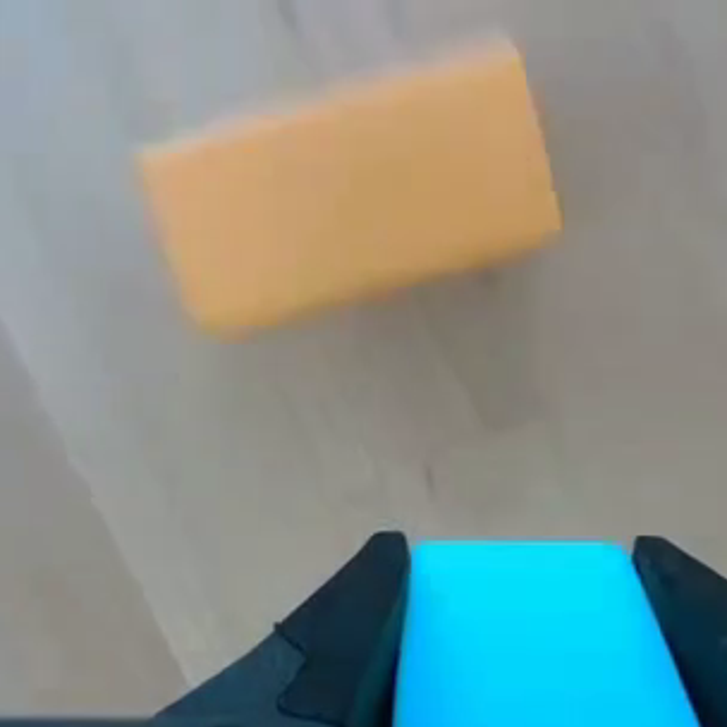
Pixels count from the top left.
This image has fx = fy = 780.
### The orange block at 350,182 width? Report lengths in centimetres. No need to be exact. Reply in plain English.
The width of the orange block at 350,182 is 3 centimetres.

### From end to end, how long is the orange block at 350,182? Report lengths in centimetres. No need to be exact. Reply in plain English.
Taking its longest dimension, the orange block at 350,182 measures about 6 centimetres.

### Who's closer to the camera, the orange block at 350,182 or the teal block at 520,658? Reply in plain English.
Between the orange block at 350,182 and the teal block at 520,658, the one closer to the camera is the teal block.

